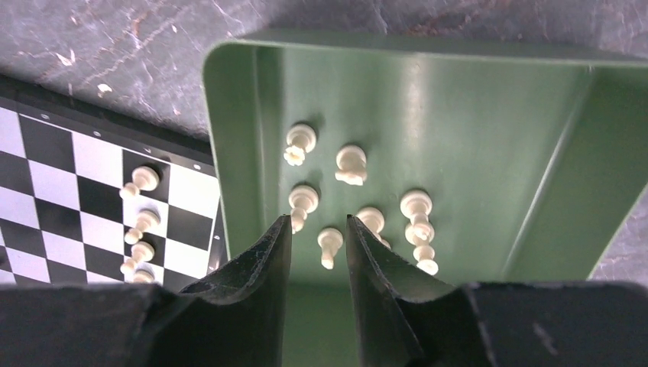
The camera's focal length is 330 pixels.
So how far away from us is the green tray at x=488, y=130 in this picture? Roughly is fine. 7 inches
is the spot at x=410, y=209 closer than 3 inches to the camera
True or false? false
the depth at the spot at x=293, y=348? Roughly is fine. 9 inches
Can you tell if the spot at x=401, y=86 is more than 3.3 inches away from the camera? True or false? true
